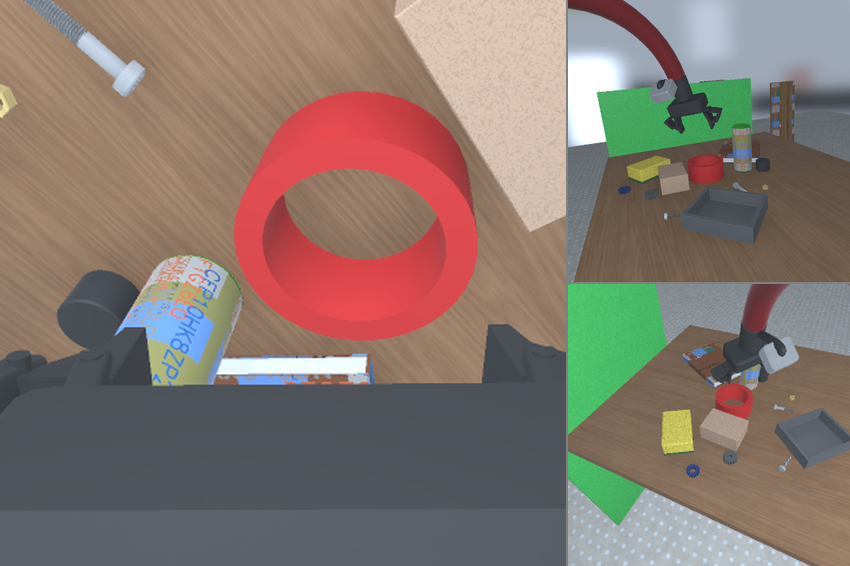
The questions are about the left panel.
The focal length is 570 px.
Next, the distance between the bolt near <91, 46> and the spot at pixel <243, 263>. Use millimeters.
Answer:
110
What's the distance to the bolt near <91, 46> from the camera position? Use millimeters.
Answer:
239
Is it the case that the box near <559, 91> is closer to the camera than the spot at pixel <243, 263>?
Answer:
Yes
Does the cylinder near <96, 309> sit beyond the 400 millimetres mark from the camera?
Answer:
No
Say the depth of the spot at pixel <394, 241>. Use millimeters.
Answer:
283
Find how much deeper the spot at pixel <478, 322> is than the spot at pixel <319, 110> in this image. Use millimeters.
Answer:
72
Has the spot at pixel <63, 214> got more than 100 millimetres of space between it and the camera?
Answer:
Yes
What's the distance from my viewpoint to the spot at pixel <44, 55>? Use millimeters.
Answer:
258
